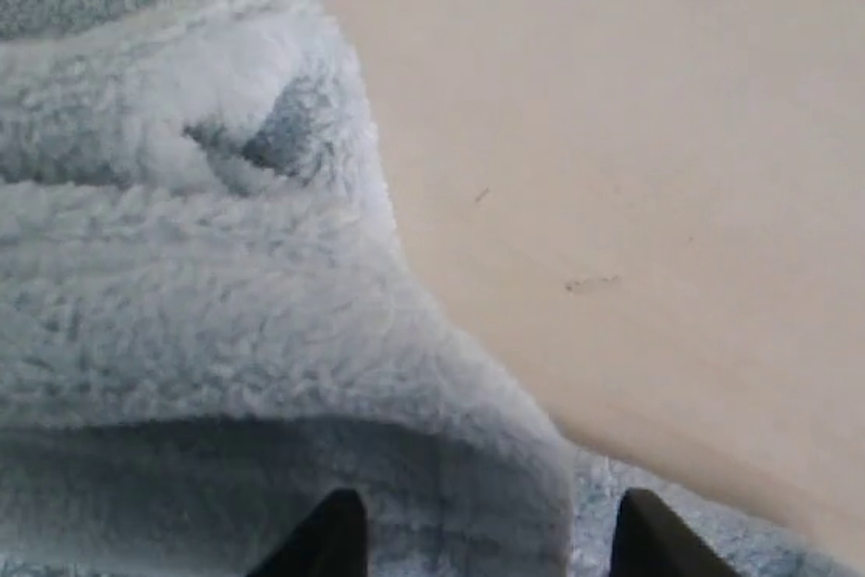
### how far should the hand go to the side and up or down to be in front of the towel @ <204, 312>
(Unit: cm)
Left by 3.6 cm, up by 4.2 cm.

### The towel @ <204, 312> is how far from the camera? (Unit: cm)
About 9.6 cm.

